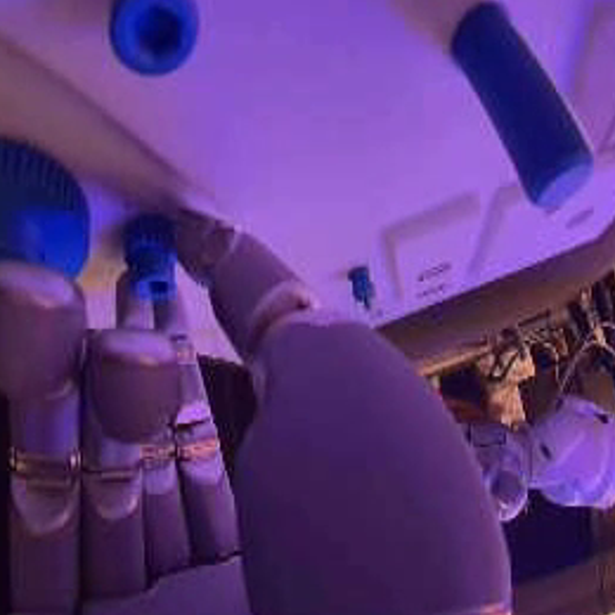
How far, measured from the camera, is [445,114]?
10.4cm

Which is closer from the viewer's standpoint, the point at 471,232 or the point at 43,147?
the point at 43,147

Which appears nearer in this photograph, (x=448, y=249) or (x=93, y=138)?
(x=93, y=138)

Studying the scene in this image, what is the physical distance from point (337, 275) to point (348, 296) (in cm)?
3.8

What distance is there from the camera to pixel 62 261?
83mm

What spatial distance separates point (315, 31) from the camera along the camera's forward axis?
0.220 ft

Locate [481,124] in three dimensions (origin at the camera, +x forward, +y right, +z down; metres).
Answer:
(0.112, 0.069, -0.059)

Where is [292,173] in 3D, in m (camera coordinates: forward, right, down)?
(0.110, -0.005, -0.037)

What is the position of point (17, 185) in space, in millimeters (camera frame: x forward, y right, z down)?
(60, -73, -30)

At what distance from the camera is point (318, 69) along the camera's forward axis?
0.076 metres

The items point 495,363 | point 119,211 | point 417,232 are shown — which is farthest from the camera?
point 495,363

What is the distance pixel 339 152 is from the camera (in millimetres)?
106

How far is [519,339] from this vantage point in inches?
46.57

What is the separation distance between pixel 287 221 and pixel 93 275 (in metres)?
0.087

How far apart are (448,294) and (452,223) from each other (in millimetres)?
132

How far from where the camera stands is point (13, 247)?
0.064 metres

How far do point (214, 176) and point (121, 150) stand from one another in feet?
0.099

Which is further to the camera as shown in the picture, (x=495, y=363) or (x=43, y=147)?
(x=495, y=363)

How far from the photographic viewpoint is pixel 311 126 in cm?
9.3

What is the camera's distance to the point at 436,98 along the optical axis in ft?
0.311

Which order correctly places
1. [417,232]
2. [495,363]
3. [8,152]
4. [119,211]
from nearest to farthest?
[8,152] < [119,211] < [417,232] < [495,363]

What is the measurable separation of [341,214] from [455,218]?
0.208ft

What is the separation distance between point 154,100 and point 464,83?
0.305 ft
